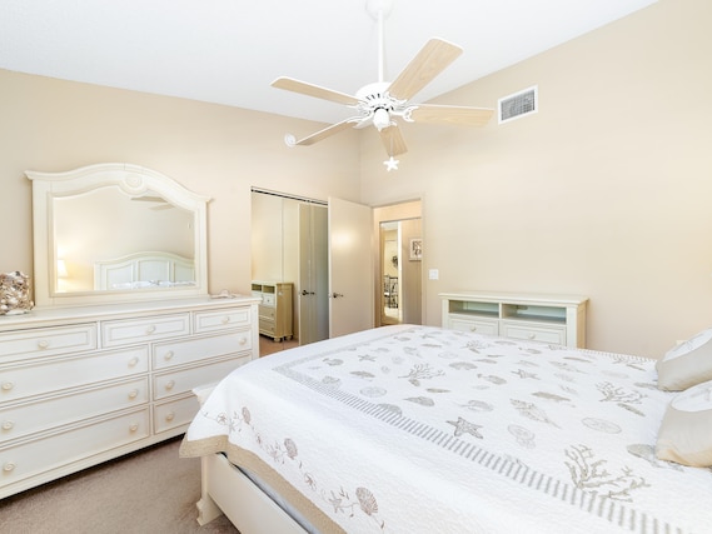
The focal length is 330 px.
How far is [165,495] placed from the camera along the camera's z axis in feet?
6.04

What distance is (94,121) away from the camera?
2467mm

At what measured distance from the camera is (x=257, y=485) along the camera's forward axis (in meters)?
1.33

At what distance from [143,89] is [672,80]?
3814 mm

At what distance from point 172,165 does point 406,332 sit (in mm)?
2353

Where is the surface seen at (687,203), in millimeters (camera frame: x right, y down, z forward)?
(2173, -419, 2162)

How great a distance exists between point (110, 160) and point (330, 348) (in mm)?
2255

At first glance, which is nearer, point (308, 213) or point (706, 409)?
point (706, 409)

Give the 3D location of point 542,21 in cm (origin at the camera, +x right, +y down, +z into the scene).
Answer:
(129, -170, 230)

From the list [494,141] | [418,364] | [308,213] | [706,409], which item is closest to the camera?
[706,409]

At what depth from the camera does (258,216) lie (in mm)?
4328

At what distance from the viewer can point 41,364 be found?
73.8 inches

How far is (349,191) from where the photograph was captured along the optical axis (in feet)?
13.6

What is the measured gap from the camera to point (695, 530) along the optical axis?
595 millimetres

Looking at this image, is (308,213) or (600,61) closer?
(600,61)

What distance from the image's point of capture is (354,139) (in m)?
4.21

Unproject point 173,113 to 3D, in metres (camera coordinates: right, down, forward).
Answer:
(-1.54, -1.30, 2.80)

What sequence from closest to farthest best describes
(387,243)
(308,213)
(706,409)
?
(706,409), (308,213), (387,243)

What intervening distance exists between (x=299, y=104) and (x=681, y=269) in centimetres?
331

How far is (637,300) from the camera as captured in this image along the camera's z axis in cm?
236

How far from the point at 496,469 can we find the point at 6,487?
8.14 feet

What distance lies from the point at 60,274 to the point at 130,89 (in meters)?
1.50

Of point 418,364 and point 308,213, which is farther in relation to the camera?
point 308,213
